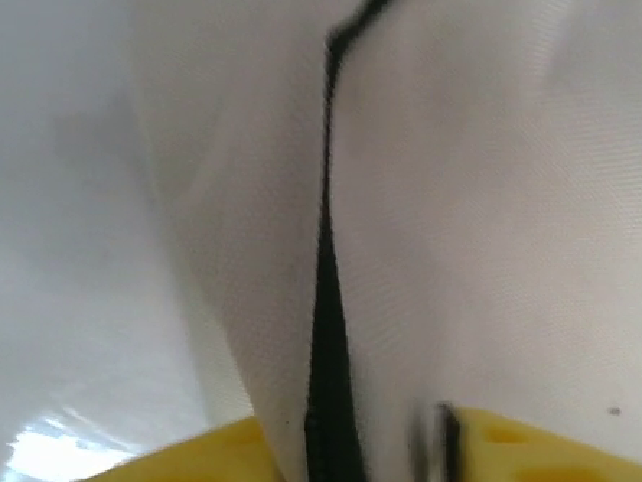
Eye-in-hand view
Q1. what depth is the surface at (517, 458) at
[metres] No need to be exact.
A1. 0.07 m

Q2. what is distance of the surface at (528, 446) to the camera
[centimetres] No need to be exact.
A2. 7 cm

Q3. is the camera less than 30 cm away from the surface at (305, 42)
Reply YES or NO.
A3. YES

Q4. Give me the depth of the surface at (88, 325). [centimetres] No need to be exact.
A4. 13 cm

